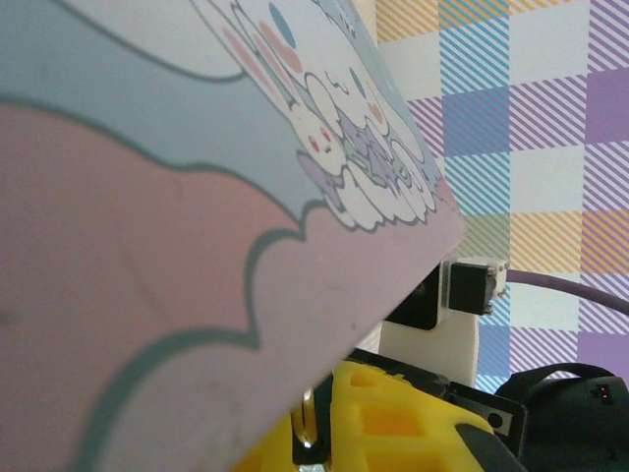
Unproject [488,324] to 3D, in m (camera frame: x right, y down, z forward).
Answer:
(0.282, 0.137, 0.600)

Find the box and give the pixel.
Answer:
(197,197)

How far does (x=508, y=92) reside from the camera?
523mm

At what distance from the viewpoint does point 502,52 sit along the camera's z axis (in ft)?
1.69

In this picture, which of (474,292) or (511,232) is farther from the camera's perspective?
(511,232)

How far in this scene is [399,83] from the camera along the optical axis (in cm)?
57.7

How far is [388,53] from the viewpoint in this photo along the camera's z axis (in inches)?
22.58

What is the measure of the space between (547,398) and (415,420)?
0.19 metres

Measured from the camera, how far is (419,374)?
0.18 meters

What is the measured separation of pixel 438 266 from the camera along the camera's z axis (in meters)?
0.18

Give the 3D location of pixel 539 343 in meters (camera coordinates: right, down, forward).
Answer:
(0.347, 0.160, 0.576)

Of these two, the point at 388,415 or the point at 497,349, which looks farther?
the point at 497,349

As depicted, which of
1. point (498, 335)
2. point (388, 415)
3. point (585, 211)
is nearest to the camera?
point (388, 415)

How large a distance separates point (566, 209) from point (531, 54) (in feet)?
0.70

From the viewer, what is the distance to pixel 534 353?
582 millimetres

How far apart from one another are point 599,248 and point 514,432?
0.47m

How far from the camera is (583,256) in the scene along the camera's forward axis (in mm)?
529

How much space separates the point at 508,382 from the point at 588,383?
0.133 ft
